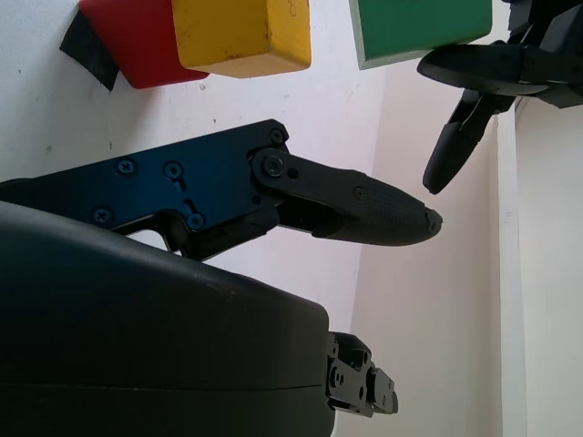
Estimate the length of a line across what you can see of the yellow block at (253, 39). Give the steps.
True span: about 6.1 cm
Edge pixels: (177, 39), (310, 39)
Span in the image = 310 - 177 = 133 px
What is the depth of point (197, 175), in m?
0.084
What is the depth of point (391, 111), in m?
0.686
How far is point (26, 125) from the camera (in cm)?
14.6
